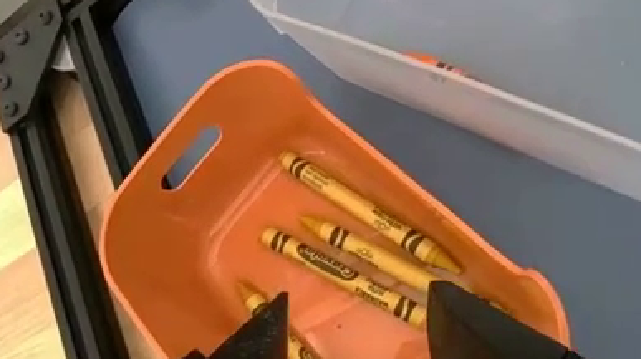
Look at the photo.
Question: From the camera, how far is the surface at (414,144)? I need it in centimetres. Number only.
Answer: 23.4

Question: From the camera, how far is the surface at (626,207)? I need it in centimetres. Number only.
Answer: 19.9

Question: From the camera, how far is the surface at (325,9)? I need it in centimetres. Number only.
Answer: 25.2

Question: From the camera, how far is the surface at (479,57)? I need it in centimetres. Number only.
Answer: 23.3

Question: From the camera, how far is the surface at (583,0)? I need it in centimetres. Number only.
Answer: 22.4

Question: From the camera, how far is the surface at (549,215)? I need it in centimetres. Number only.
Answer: 20.8

